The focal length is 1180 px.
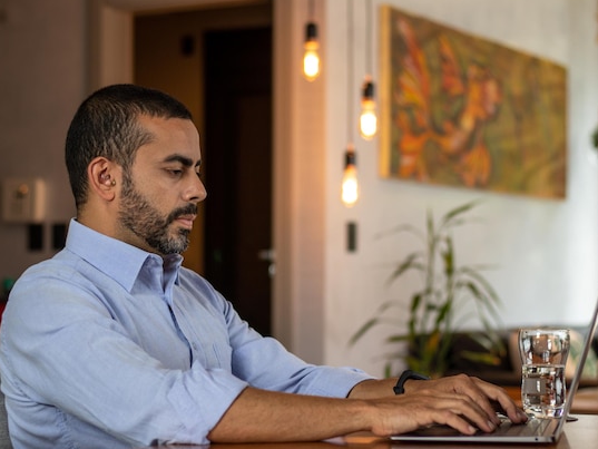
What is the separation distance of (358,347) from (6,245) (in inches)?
75.4

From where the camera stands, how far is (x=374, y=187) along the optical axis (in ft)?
19.0

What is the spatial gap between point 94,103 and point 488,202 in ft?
16.5

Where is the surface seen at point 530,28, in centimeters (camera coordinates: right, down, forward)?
(146, -123, 746)

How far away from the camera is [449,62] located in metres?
6.43

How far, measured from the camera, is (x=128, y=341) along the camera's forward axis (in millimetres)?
1692

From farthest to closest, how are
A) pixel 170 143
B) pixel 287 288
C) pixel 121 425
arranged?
pixel 287 288 → pixel 170 143 → pixel 121 425

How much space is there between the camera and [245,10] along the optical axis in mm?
7718

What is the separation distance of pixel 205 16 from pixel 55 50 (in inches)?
80.2

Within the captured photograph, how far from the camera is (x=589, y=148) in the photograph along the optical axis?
845 cm

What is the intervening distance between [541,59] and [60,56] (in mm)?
3160

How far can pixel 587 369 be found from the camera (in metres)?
6.73

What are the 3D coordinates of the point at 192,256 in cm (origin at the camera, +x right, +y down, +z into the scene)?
(-72, 22, 801)

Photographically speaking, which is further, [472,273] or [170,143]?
[472,273]

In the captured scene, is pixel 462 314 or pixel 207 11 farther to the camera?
pixel 207 11

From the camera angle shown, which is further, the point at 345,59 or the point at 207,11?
the point at 207,11

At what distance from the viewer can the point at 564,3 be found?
8.01 metres

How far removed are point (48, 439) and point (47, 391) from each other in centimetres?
13

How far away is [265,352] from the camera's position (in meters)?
2.20

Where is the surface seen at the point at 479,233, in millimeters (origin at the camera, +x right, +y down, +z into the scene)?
(1023, 51, 6718)

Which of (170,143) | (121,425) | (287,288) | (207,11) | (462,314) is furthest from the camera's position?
(207,11)

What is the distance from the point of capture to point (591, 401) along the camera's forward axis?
324 cm

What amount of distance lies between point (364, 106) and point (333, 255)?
0.73 meters
